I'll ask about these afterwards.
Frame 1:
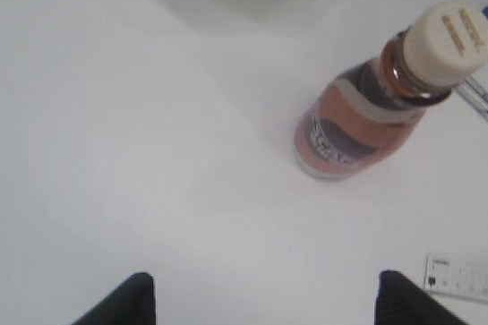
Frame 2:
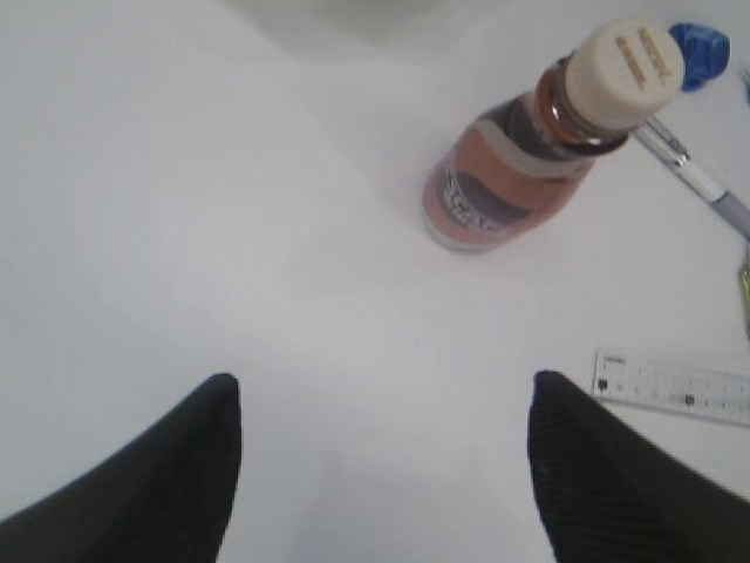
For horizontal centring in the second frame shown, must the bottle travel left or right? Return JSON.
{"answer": "left"}
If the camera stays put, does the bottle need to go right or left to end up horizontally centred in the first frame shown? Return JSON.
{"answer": "left"}
